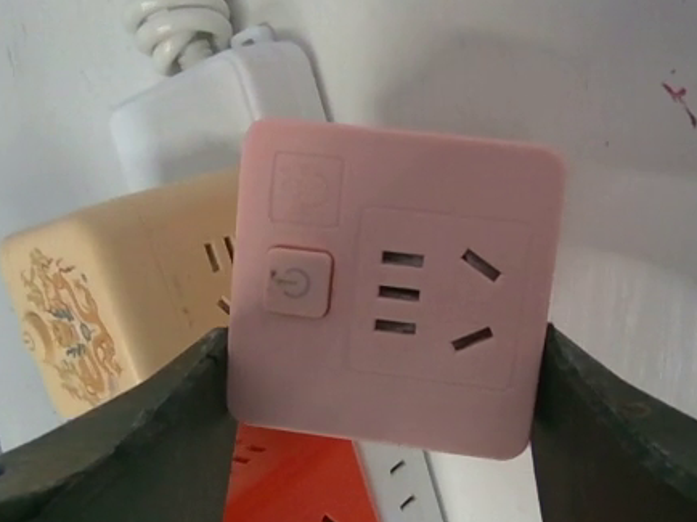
If you packed items into a bag while scanning the picture left to right, would the pink cube adapter at (x=397, y=233) go in after the white adapter at (x=179, y=126)?
Answer:
Yes
For a time-of-flight sensor at the lens, would the white adapter at (x=179, y=126) or the pink cube adapter at (x=397, y=233) return its echo earlier? Answer the pink cube adapter at (x=397, y=233) or the white adapter at (x=179, y=126).
Answer:
The pink cube adapter
If the pink cube adapter at (x=397, y=233) stays put and the white adapter at (x=179, y=126) is nudged so they separate, which way is the white adapter at (x=179, y=126) nudged, left or right, as the camera sees it?
Answer:
Left
Assuming identical actual sizes, which would cover more pixels: the white adapter at (x=179, y=126) or the pink cube adapter at (x=397, y=233)?
Answer:
The pink cube adapter
